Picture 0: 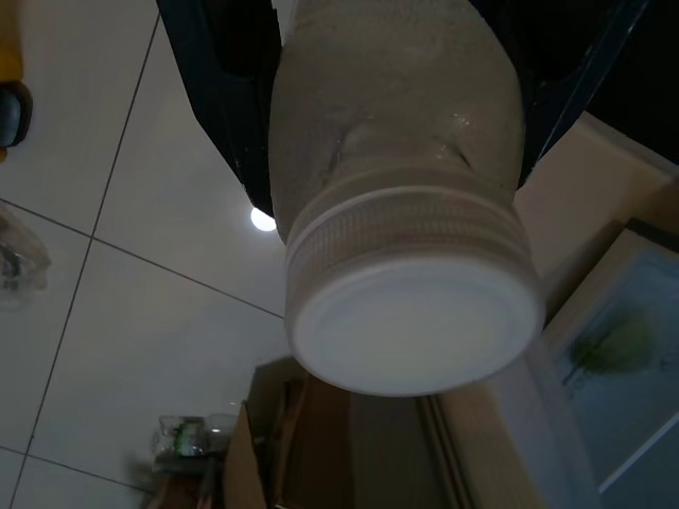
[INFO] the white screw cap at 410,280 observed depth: 5.7 cm
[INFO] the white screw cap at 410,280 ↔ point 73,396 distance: 106.1 cm
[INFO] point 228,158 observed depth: 7.4 cm
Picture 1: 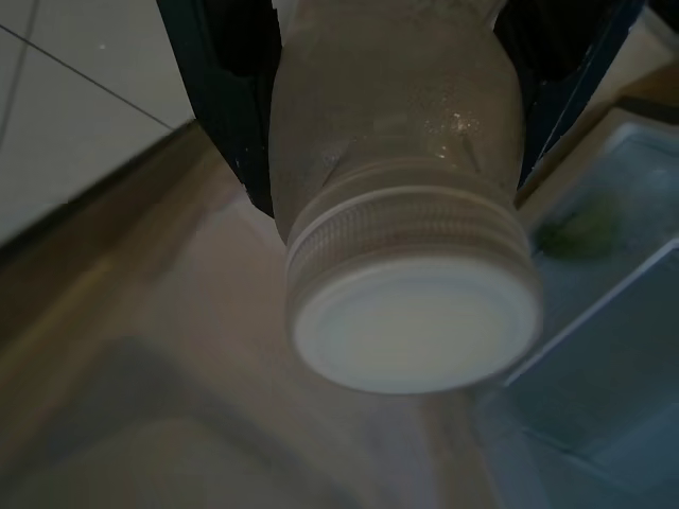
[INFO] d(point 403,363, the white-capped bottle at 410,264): 2.4 cm
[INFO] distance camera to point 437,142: 6.8 cm
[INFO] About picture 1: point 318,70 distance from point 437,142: 2.4 cm
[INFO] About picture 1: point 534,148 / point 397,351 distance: 4.6 cm
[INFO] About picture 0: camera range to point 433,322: 6.5 cm
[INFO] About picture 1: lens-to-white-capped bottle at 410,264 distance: 5.7 cm
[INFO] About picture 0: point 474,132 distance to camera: 6.5 cm
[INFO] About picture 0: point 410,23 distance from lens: 6.6 cm
